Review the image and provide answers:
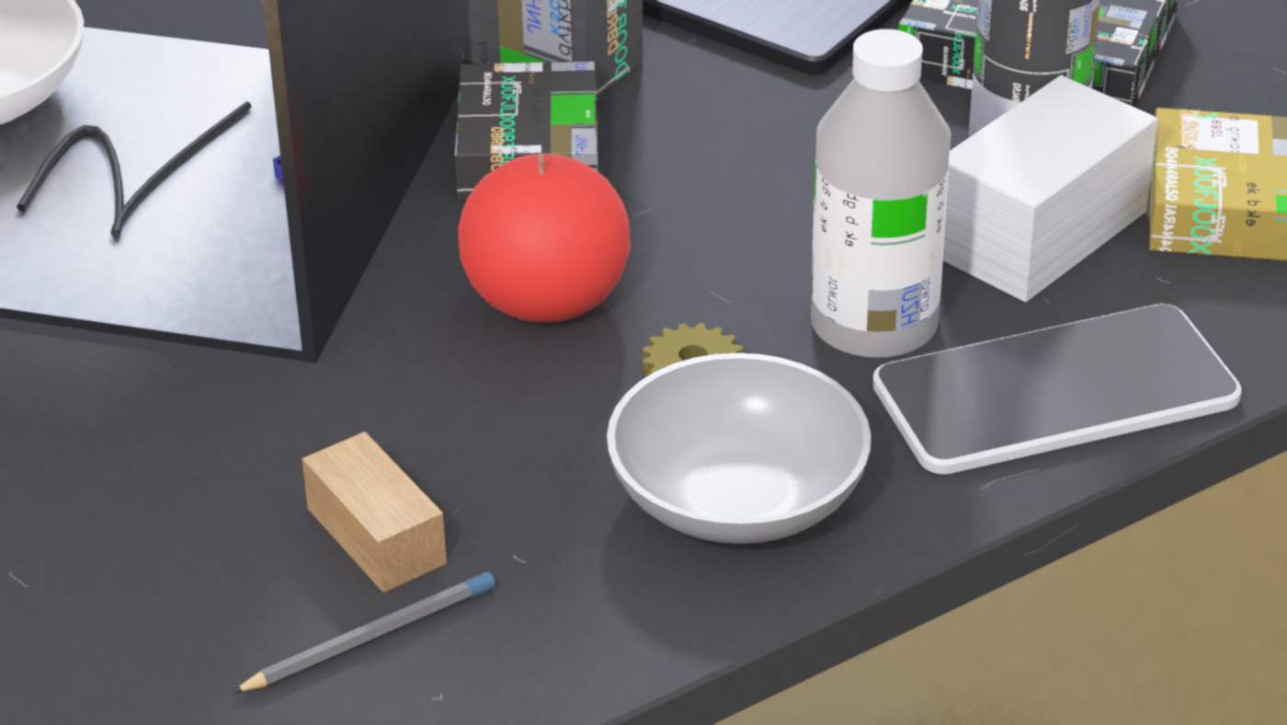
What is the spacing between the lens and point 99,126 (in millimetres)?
1447

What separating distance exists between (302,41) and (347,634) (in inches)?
10.33

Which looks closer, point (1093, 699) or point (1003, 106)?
point (1003, 106)

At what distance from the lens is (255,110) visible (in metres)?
1.46

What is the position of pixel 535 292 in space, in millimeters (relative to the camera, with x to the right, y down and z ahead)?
(-50, -32, 1282)

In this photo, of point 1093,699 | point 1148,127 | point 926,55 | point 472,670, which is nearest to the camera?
point 472,670

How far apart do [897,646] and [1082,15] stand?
73.9 centimetres

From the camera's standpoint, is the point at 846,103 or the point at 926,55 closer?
the point at 846,103

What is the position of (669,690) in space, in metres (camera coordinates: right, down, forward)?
(0.011, 0.133, 1.132)

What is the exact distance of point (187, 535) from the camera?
1.21 metres

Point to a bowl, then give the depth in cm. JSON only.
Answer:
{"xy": [738, 446], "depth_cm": 124.4}

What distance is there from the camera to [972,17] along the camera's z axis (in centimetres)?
146.9

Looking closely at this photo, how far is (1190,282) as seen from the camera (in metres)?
1.34

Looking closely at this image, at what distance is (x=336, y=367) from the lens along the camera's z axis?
4.259 ft

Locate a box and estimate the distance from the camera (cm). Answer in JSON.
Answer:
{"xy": [523, 116], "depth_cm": 141.0}

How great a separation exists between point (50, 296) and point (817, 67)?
0.42 metres

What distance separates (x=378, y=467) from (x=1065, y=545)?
11.92 inches

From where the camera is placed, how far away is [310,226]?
1.26m

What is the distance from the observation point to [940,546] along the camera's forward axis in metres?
1.20
